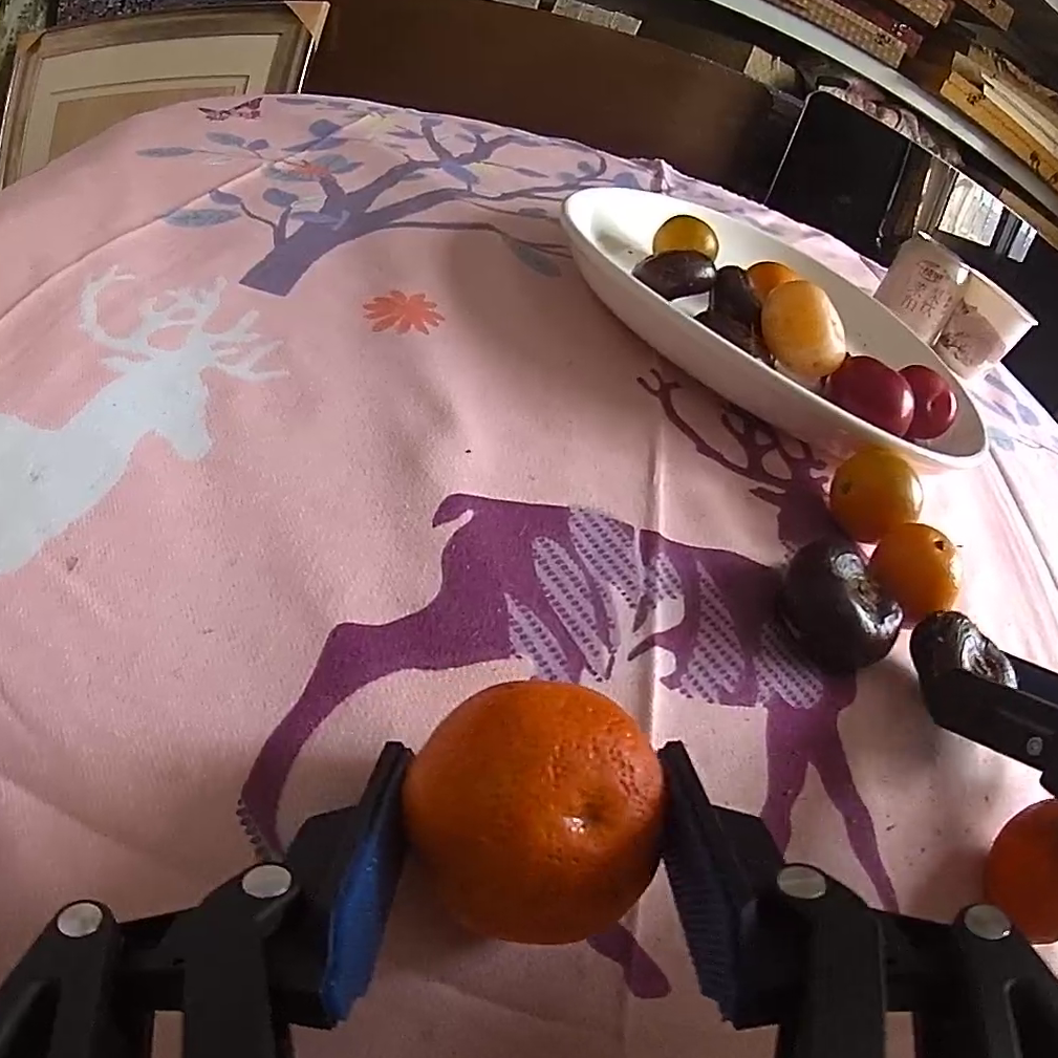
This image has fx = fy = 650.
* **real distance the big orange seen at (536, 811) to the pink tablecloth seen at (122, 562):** 11.7 centimetres
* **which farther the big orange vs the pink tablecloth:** the pink tablecloth
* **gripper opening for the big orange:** 4.2 centimetres
